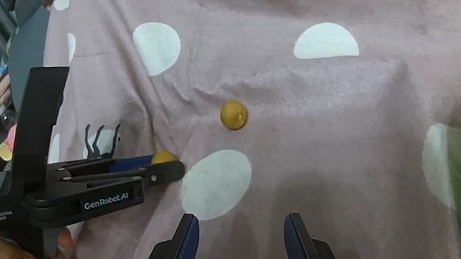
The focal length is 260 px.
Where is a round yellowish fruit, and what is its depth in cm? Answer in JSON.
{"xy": [234, 113], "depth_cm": 23.6}
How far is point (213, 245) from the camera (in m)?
0.176
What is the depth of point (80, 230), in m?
0.197
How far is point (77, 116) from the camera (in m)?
0.289
